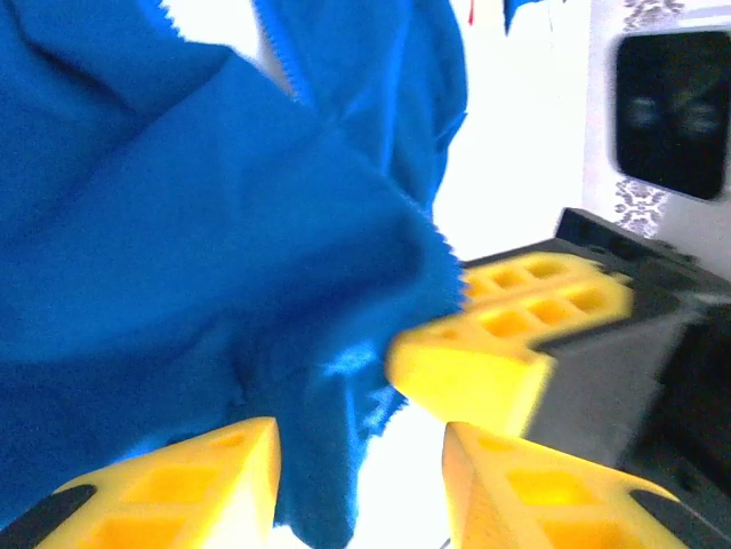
### Could you estimate how far the point at (318, 29) is from the camera? (Unit: m) No need to be exact.
0.19

### At what distance from the camera does the point at (374, 392) appear? (Unit: m) No need to be exact.
0.13

### Relative to the camera, is the point at (398, 121) nearer than the point at (575, 277)? True or false?
False

### depth from camera for the point at (175, 188)
(Unit: m) No need to be exact.
0.13

### Does the point at (706, 355) appear deeper in the image than the point at (235, 461)? True or false?
True

